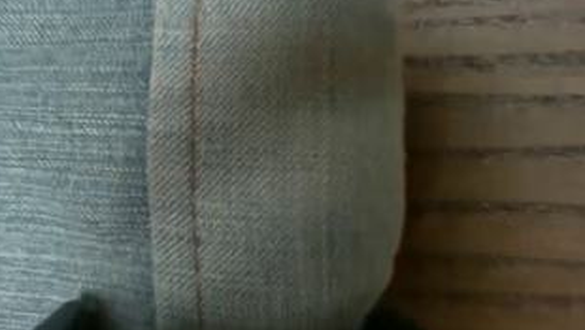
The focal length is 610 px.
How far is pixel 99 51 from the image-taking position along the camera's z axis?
4.81 inches

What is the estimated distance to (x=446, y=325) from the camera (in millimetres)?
119

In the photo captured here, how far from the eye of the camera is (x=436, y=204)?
4.61 inches

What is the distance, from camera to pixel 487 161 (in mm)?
115

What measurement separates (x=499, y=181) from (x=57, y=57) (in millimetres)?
91

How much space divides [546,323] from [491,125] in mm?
36

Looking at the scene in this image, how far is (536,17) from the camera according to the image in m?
0.11

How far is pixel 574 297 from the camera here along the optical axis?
115 mm

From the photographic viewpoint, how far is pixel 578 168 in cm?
11.3

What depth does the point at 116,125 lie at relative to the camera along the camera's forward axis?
123 millimetres

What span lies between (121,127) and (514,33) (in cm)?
7.7

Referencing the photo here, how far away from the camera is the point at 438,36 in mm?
114

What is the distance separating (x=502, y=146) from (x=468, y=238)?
0.059ft

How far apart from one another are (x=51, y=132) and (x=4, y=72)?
0.02 m

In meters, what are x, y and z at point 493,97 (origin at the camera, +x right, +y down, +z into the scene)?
(0.036, -0.013, 0.114)

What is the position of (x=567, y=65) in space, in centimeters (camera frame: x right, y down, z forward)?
(4.8, -1.8, 11.2)

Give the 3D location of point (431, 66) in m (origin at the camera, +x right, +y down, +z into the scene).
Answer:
(0.025, -0.018, 0.115)

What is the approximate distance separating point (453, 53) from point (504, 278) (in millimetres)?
42
